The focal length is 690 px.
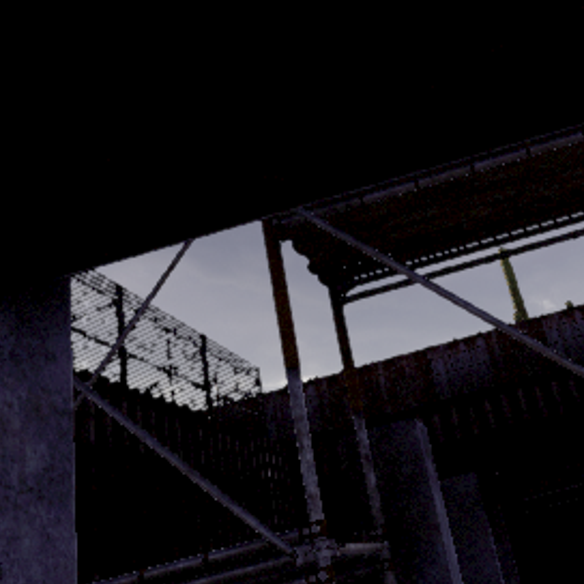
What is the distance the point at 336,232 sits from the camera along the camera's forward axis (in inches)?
161

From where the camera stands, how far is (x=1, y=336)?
1175 millimetres

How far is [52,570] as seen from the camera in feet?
3.75

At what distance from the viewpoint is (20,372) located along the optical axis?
1.19 metres

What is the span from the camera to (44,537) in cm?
115

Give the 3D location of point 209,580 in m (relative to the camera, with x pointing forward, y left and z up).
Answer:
(3.73, 0.36, -1.45)

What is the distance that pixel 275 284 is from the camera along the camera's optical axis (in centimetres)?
415

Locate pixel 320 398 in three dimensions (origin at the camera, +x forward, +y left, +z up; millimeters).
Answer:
(23829, -1237, -3538)

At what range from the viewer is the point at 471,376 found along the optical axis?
22.2 metres

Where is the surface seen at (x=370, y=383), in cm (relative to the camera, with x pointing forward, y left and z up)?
(2337, -287, -303)

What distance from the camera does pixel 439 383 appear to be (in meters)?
22.6

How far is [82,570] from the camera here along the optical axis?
1134cm
